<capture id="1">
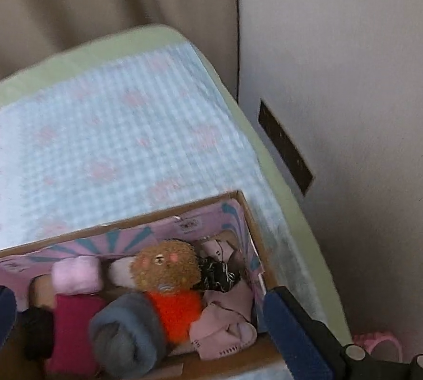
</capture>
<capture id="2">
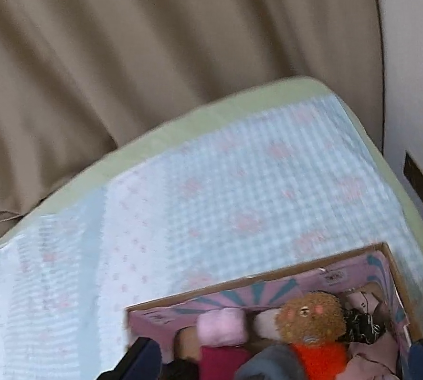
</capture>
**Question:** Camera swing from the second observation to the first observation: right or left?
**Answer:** right

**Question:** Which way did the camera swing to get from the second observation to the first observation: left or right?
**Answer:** right

